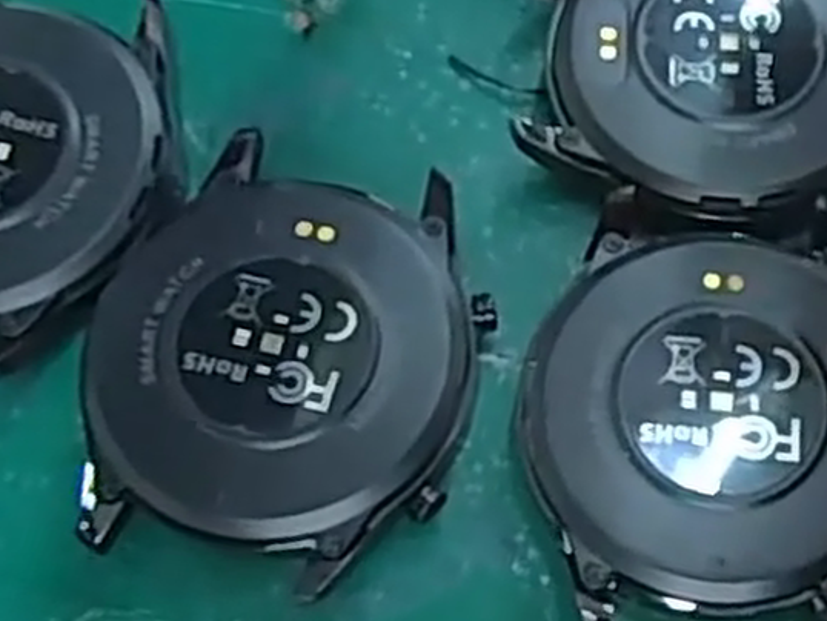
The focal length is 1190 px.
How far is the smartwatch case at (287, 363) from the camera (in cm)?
14.1
